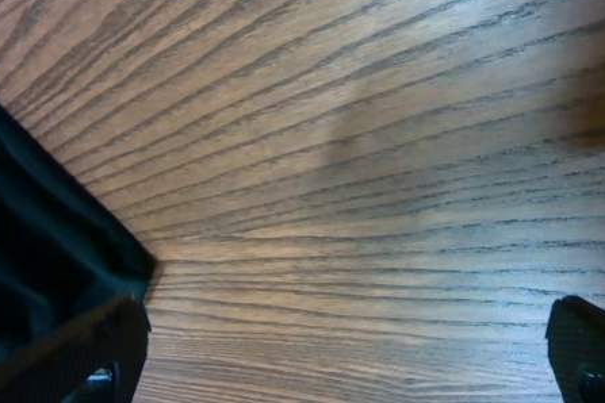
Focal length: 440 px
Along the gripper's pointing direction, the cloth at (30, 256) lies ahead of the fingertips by 118 mm.
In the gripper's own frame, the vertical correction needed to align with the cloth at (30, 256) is 75 mm down.
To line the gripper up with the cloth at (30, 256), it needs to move 171 mm left.
